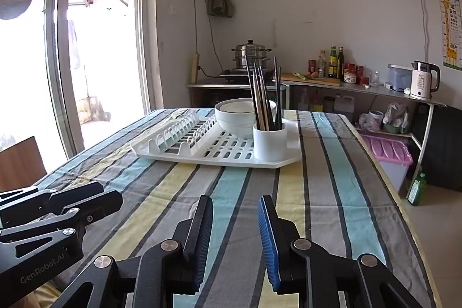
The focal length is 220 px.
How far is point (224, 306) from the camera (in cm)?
17.6
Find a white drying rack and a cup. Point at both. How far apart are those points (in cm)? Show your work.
White drying rack: pixel (185, 143), depth ≈ 45.2 cm
Cup: pixel (270, 144), depth ≈ 40.9 cm
Gap in the image plane ≈ 16.6 cm
Depth gap = 45.2 − 40.9 = 4.3 cm
Total distance = √(gap in the image plane² + depth gap²) = √(16.6² + 4.3²) = 17.1 cm
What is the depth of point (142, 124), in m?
0.72
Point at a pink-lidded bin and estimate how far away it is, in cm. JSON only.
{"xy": [392, 154], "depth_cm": 120.7}
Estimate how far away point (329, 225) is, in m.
0.27
